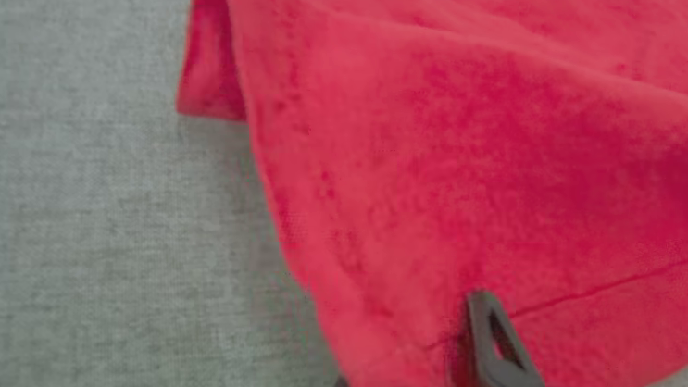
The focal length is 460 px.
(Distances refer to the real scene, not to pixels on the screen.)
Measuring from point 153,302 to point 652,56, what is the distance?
0.650ft

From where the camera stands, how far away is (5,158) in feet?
0.38

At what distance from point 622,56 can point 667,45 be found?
0.03m

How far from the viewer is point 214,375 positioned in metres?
0.09

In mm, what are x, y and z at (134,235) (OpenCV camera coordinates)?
(-45, 9, 106)

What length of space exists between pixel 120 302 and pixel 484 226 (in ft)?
0.27

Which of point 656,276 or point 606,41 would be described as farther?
point 606,41

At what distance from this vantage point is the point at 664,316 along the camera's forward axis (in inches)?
4.41

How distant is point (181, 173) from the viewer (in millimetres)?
117

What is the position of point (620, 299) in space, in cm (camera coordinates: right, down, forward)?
(7.5, 2.8, 11.1)

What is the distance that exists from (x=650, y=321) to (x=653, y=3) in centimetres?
15.8

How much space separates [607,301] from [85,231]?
12.6 centimetres

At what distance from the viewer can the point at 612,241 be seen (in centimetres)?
11.9

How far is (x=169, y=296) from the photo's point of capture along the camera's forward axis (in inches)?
3.92

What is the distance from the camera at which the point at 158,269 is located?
0.337 ft

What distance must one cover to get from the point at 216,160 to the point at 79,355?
0.169ft

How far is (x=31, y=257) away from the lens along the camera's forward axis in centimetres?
10.2

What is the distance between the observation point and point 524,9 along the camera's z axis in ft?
0.58

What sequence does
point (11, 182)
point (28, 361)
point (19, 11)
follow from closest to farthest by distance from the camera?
1. point (28, 361)
2. point (11, 182)
3. point (19, 11)

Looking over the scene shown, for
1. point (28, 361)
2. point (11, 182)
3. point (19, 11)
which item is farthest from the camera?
point (19, 11)

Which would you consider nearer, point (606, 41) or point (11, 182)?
point (11, 182)

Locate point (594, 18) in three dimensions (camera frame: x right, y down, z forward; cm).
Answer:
(10.5, -7.5, 18.3)
